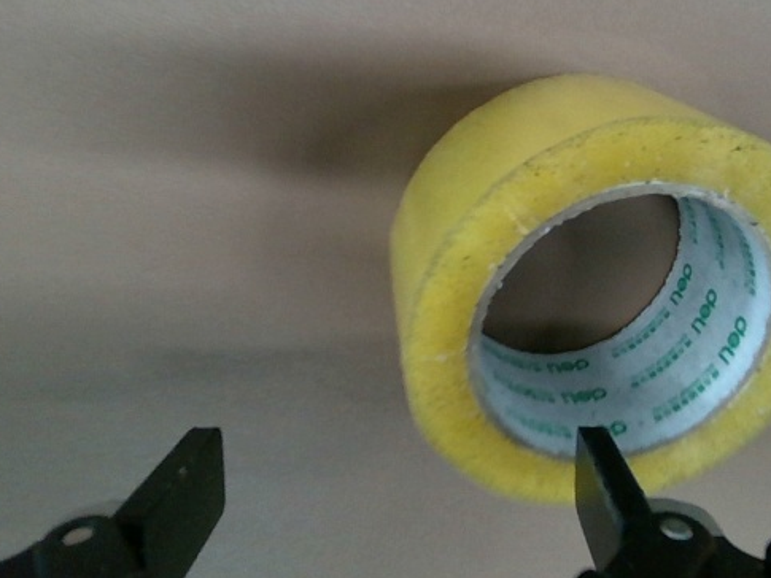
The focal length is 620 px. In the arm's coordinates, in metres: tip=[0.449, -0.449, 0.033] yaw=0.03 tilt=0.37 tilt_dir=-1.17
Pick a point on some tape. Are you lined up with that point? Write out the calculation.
Tape: at (620, 283)
Going straight down, the gripper lands at: (388, 349)
Error right in the picture ≈ 0.078 m
Error up in the picture ≈ 0.018 m
Picture right, in the arm's axes = (cos(yaw), sin(yaw)) = (cos(0.03), sin(0.03)) = (1.000, 0.030)
Picture up, in the arm's axes = (-sin(yaw), cos(yaw)) = (-0.030, 1.000)
Move = error right × picture right + error up × picture up = 0.078 × (1.000, 0.030) + 0.018 × (-0.030, 1.000) = (0.077, 0.020) m
Target = tip + move = (0.449, -0.449) + (0.077, 0.020) = (0.526, -0.429) m
Length of the move = √(0.077² + 0.020²) = 0.080 m
Lined up (within 0.02 m)? 0.080 ≥ 0.02, so no
